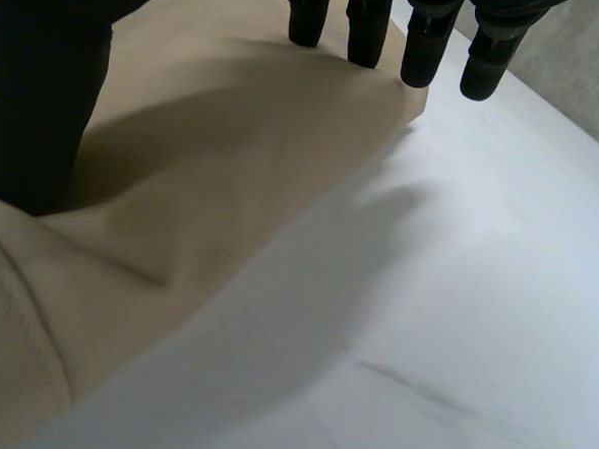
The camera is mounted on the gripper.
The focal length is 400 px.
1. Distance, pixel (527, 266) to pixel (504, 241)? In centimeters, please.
1.7 centimeters or so.
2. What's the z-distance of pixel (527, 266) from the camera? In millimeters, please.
Pixel (527, 266) sits about 208 millimeters away.
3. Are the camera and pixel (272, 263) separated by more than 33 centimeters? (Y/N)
N
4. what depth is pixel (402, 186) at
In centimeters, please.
Its depth is about 20.8 centimeters.
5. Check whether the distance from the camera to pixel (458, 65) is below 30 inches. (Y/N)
Y
